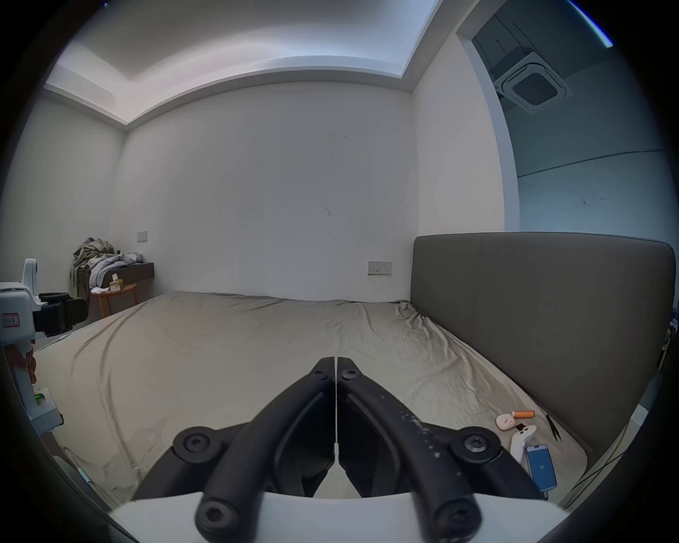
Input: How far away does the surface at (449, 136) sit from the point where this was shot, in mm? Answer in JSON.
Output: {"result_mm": 886}
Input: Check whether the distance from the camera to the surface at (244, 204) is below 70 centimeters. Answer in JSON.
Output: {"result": false}
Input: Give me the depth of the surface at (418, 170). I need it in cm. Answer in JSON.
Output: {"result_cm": 134.2}
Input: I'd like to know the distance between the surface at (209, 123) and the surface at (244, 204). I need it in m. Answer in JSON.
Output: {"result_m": 0.909}
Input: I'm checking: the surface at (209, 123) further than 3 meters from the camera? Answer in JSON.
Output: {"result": false}
